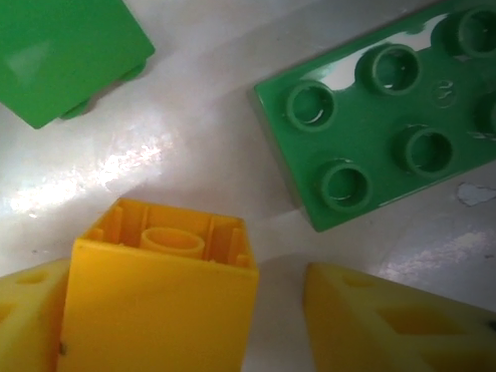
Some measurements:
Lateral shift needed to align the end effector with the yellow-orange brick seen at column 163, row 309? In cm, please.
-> Left 0.5 cm.
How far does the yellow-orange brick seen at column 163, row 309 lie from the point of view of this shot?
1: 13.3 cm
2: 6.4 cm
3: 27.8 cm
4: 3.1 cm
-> 2: 6.4 cm
